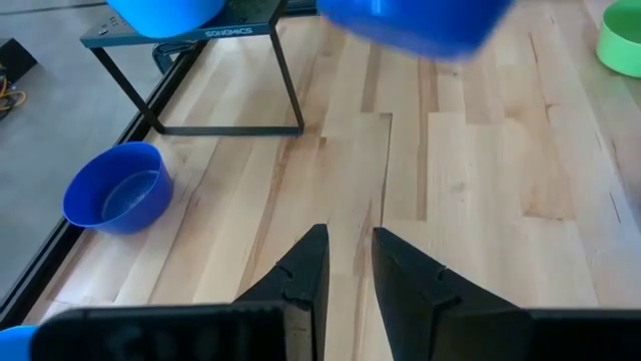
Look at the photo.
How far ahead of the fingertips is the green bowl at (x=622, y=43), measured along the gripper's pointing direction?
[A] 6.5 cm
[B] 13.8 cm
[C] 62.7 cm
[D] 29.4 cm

[D]

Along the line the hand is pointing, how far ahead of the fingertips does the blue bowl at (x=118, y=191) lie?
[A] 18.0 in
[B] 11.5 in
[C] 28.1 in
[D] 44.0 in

[B]

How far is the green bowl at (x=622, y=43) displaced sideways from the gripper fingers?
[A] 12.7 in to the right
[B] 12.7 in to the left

[A]

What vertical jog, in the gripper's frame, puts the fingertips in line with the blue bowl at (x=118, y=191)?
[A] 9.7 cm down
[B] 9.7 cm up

[A]

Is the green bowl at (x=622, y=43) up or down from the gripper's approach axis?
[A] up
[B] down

[A]

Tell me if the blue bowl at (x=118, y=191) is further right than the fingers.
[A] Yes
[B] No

[B]

